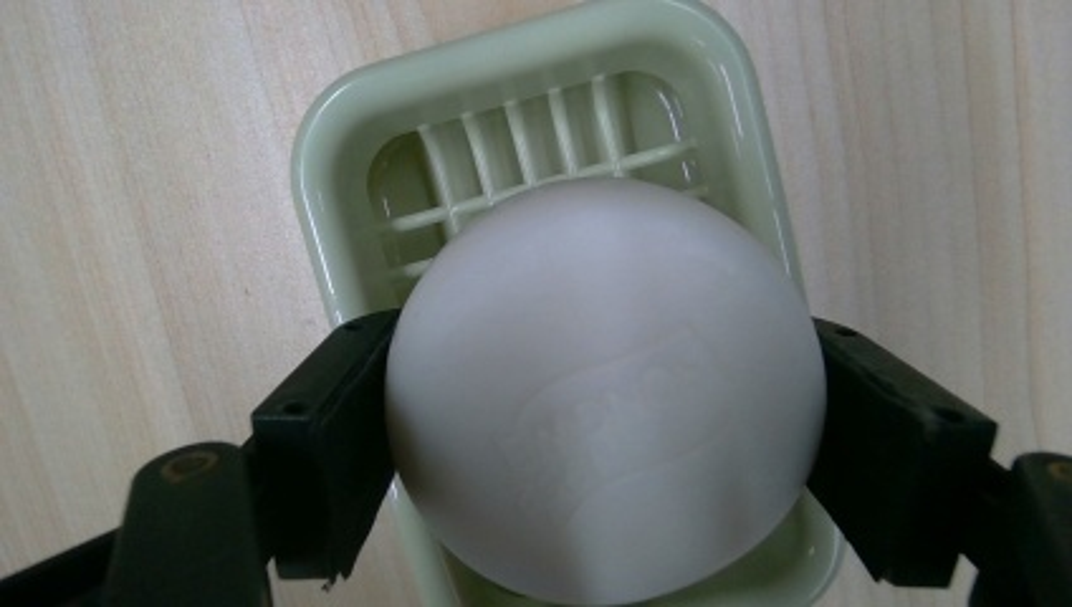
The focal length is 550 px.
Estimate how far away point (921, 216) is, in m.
0.130
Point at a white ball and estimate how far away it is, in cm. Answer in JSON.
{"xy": [608, 383], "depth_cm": 6.6}
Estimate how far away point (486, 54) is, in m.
0.094
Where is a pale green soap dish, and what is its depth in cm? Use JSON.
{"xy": [608, 89], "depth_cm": 10.4}
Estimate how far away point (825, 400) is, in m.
0.076
